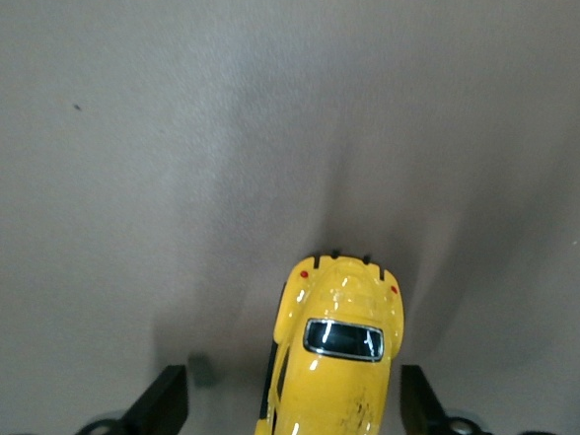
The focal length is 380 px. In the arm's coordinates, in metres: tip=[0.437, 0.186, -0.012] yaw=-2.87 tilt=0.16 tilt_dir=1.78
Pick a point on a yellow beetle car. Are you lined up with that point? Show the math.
Yellow beetle car: pixel (334, 384)
Spot straight below the gripper: (294, 374)
Offset right in the image ≈ 0.016 m
Offset up in the image ≈ 0.024 m (as if seen from straight overhead; perspective puts the point's pixel below the landing spot)
Image right, in the arm's axes = (cos(yaw), sin(yaw)) = (cos(-2.87), sin(-2.87)) = (-0.963, -0.268)
Image up, in the arm's axes = (-sin(yaw), cos(yaw)) = (0.268, -0.963)
Move = offset right × image right + offset up × image up = 0.016 × (-0.963, -0.268) + 0.024 × (0.268, -0.963) = (-0.009, -0.027) m
New position = tip + move = (0.437, 0.186) + (-0.009, -0.027) = (0.428, 0.159) m
Distance to move = √((-0.009)² + (-0.027)²) = 0.028 m
Lined up (within 0.02 m)? 0.028 ≥ 0.02, so no
